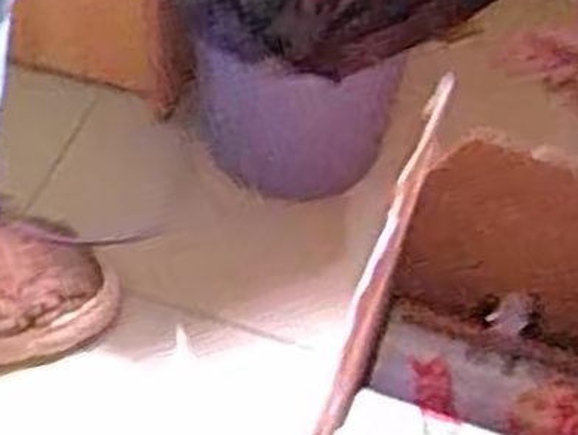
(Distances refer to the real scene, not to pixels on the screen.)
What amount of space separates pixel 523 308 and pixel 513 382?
1.93 inches

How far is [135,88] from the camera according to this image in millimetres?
943

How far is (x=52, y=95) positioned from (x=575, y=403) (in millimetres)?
600

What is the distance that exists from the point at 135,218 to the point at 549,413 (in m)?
0.51

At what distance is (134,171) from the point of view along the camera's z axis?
3.115ft

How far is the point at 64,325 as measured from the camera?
765 millimetres

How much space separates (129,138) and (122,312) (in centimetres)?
22.5

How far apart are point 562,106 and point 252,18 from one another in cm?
35.6

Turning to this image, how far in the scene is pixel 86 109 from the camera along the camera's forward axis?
0.95 m

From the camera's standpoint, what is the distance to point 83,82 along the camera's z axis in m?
0.95

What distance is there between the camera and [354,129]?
0.82 meters

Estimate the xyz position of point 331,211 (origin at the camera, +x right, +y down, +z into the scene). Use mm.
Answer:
(35, -4, 899)

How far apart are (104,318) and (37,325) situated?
57 millimetres

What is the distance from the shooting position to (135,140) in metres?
0.95

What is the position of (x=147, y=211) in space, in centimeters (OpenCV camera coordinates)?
(-12.8, -0.5, 94.3)

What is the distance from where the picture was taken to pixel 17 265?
75.1 centimetres

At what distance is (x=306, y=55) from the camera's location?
0.72m

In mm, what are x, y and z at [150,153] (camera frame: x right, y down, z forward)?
(-125, -57, 949)
